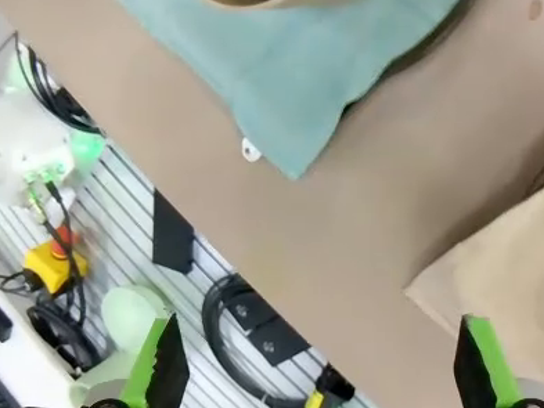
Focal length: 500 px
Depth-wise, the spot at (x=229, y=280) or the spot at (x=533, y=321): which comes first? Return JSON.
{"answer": "spot at (x=533, y=321)"}
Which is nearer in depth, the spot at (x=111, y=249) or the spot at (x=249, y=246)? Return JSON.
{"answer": "spot at (x=249, y=246)"}
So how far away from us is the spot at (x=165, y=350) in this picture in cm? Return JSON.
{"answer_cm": 12.2}
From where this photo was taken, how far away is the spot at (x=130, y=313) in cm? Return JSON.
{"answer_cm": 71.5}
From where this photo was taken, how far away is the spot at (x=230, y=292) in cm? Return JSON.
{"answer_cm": 67.3}
